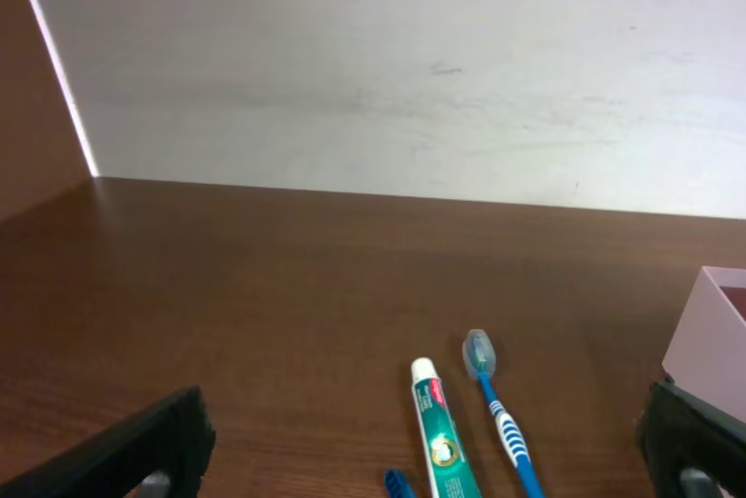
Picture the gripper moving 81 mm forward the way it points: would its fingertips end up past the white cap at (423, 371)? Reply YES or NO.
=> NO
Hey, can you tell whether the gripper is left or right of the toothbrush at (478, 354) in this picture?
=> left
Imagine sliding the toothbrush at (478, 354) to where the white cap at (423, 371) is: how far left/right, up/down and forward/back does it go, by the camera's axes? Use mm. A rough figure will do. Count right and up and forward as positive.
=> (-40, -7, -19)
